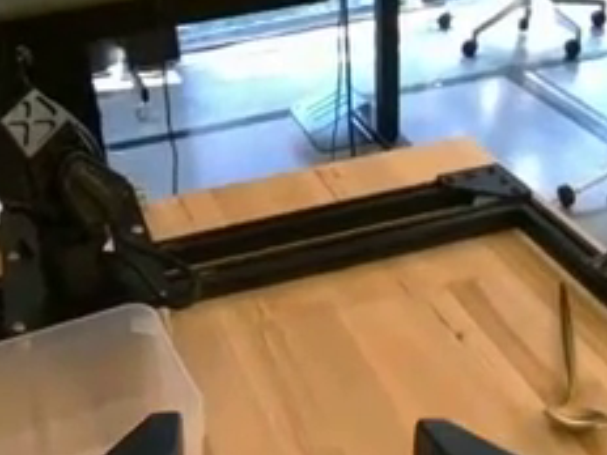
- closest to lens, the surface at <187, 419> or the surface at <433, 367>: The surface at <187, 419>.
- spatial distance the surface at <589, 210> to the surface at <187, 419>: 84.8 inches.
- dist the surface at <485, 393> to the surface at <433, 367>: 1.7 inches.
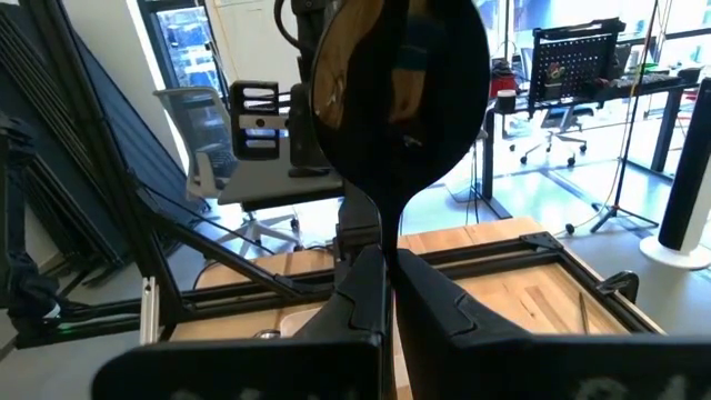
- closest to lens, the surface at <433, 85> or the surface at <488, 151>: The surface at <433, 85>.
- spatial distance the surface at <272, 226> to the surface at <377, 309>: 105.6 inches.
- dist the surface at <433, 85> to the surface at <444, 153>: 0.7 inches.
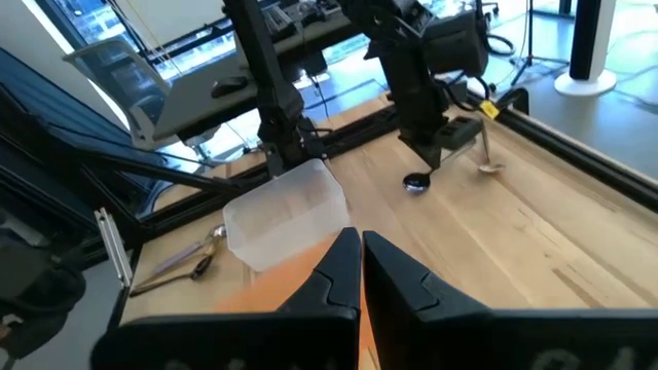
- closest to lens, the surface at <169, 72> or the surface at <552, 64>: The surface at <552, 64>.
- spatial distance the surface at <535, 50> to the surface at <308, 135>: 101.5 inches.
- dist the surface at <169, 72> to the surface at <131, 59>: 45.9 inches.
